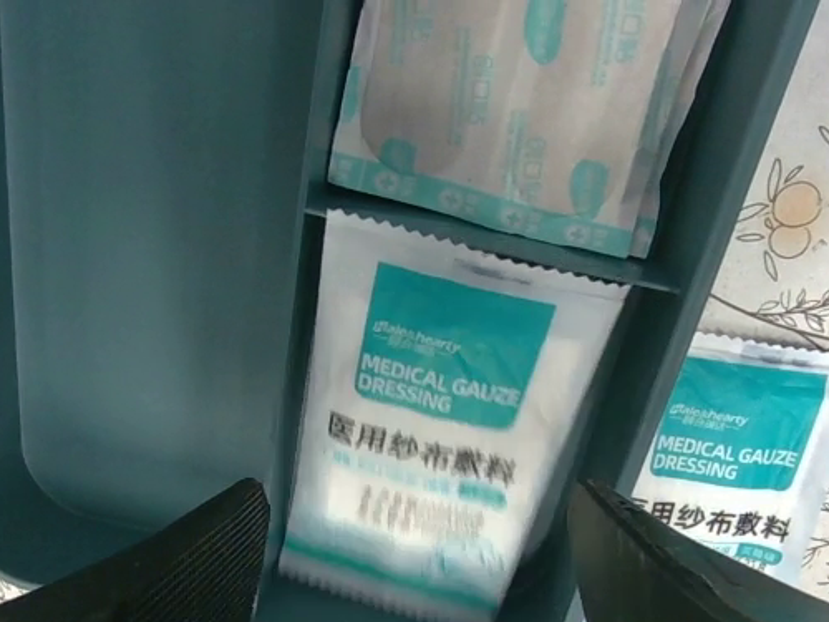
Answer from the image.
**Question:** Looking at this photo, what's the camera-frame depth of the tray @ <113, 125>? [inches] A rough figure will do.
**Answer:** Roughly 6 inches from the viewpoint.

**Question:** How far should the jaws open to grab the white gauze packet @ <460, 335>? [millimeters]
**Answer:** About 61 millimeters.

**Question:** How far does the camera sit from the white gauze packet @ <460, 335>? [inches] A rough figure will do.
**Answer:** 6 inches from the camera.

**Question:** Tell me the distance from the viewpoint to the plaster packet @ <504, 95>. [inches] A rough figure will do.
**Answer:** About 6 inches.

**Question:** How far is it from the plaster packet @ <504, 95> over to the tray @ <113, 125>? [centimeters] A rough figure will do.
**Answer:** It comes to 9 centimeters.

